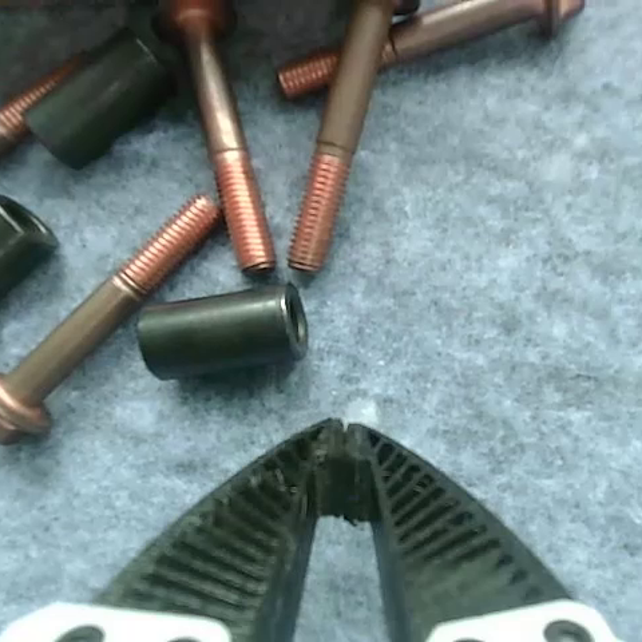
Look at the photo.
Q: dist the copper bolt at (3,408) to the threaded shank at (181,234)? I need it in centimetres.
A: 5.6
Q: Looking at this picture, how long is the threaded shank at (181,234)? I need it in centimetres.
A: 2.7
